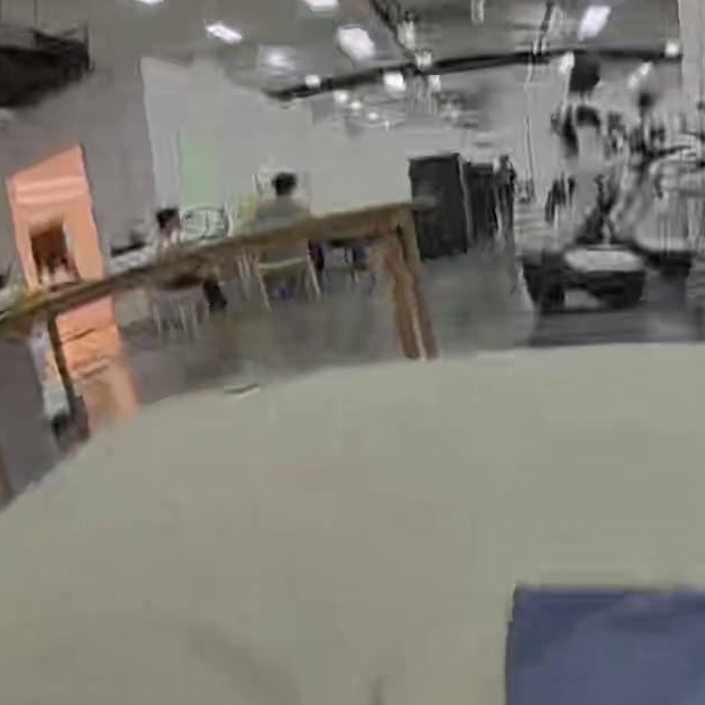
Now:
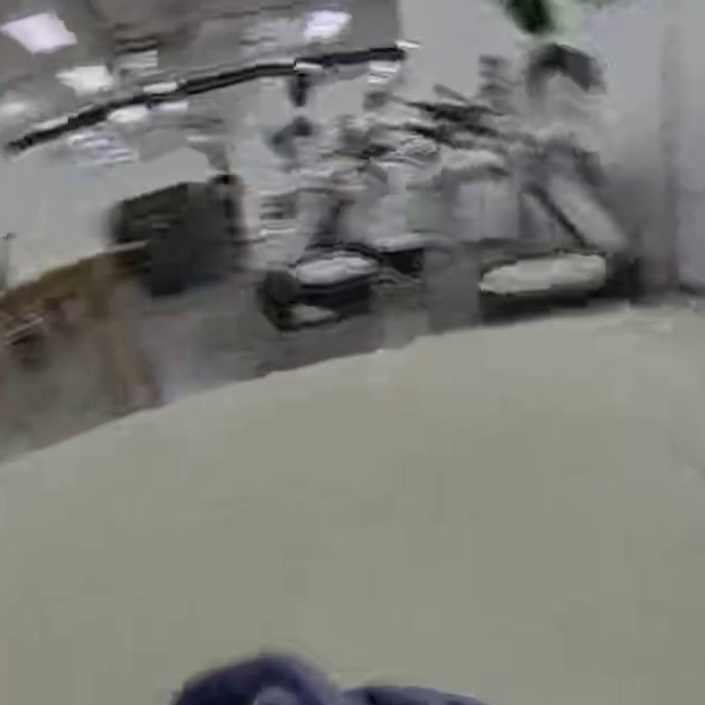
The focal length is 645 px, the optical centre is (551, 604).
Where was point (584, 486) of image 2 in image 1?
out of view
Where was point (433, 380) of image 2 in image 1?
out of view
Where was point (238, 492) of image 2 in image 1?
[632, 438]
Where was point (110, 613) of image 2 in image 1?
[532, 514]
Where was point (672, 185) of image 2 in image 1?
out of view
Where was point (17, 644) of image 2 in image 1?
[416, 523]
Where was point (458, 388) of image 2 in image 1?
out of view
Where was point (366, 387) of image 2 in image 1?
out of view
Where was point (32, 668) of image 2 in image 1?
[447, 545]
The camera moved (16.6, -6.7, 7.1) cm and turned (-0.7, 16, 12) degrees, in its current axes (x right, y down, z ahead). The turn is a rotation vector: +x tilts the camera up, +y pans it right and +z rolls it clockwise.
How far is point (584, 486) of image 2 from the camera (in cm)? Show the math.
Match in image 1: out of view, so can't triangulate
Depth ≈ 50.8 cm
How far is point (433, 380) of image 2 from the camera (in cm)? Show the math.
Match in image 1: out of view, so can't triangulate
Depth ≈ 79.4 cm
